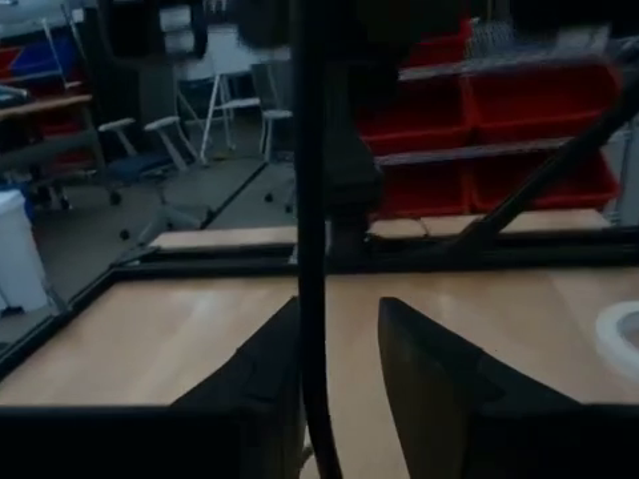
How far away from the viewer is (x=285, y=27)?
0.147m

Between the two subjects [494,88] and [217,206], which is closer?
[494,88]

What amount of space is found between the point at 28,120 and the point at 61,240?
1.088 metres

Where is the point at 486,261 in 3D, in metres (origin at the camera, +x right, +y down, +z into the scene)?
(0.211, 0.028, 0.550)

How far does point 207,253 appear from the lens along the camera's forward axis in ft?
2.222

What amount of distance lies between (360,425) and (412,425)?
0.961 ft

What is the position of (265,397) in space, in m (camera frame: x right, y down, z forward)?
(-0.008, 0.022, 0.059)

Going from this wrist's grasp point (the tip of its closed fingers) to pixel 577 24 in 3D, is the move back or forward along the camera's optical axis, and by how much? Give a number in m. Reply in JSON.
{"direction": "forward", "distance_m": 0.039}

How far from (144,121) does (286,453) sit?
3.104m

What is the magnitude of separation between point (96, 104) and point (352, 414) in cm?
418.9

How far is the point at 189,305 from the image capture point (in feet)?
1.859

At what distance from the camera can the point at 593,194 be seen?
5.867 ft

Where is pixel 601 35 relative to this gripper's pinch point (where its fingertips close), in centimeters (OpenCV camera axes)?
(9.1, -9.1, 4.2)

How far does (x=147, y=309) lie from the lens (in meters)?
0.569

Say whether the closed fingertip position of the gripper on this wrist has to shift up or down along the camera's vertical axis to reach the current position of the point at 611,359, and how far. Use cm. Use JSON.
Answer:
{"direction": "down", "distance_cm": 8.3}

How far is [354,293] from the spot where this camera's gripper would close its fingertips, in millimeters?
436

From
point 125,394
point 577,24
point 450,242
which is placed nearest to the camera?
point 577,24

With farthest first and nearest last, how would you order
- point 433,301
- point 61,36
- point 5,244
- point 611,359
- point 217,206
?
point 61,36, point 217,206, point 5,244, point 433,301, point 611,359

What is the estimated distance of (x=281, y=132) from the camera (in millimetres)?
3104

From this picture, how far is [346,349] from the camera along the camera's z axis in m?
0.444

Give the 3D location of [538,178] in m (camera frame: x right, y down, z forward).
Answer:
(0.254, -0.070, 0.505)

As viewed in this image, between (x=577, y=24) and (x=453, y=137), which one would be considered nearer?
(x=577, y=24)

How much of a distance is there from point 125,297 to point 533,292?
535 mm

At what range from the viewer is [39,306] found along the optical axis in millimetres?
2318

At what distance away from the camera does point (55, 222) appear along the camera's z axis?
3.627 metres

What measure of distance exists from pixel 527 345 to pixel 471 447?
403 millimetres

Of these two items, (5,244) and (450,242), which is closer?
(450,242)
